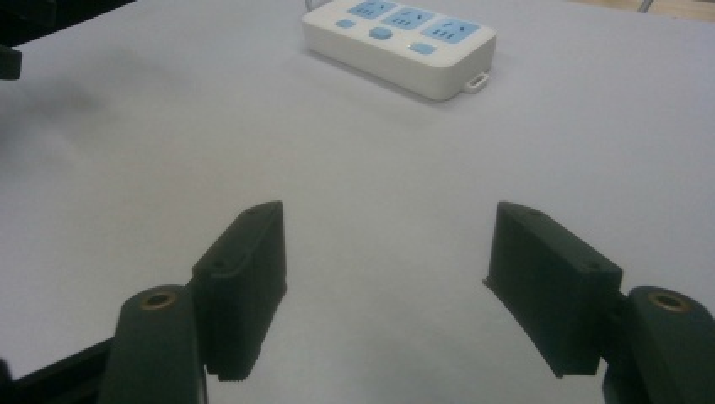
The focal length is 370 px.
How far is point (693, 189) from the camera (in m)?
0.197
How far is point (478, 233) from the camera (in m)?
0.195
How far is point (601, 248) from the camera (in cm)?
18.1
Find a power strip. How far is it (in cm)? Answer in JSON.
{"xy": [400, 37], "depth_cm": 28.4}
